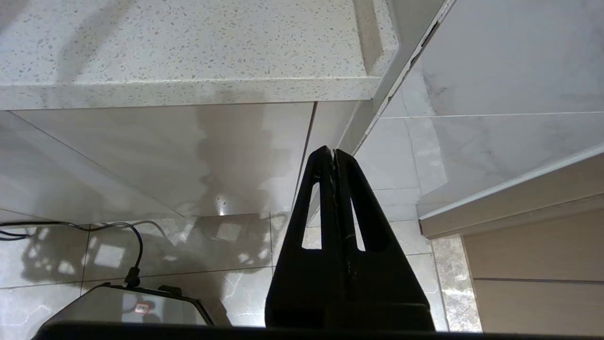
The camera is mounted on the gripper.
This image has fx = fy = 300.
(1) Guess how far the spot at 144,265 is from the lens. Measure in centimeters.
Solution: Roughly 100.3 centimeters from the viewpoint.
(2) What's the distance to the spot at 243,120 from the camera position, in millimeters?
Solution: 400 millimeters.
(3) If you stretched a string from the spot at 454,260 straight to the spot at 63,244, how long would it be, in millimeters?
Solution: About 1424 millimeters.
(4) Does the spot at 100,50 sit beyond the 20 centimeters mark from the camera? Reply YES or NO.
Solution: YES.
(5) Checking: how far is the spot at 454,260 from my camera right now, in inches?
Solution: I'd estimate 48.4 inches.
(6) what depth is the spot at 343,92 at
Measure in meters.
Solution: 0.313 meters or so.
